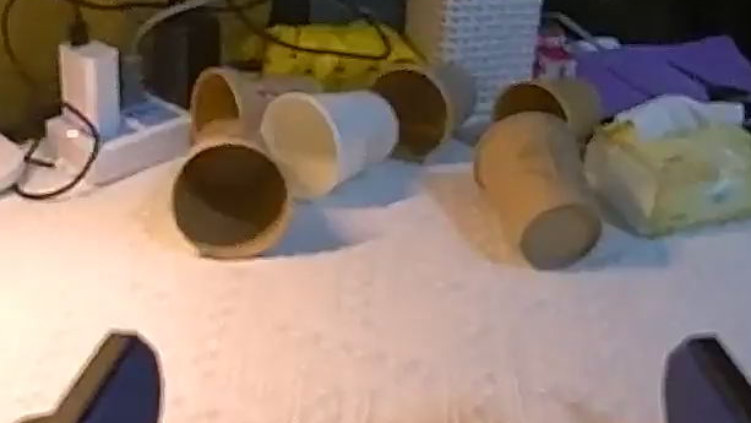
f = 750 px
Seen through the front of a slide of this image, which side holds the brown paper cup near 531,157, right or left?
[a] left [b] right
b
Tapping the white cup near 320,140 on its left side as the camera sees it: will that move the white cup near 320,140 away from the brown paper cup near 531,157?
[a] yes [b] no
b
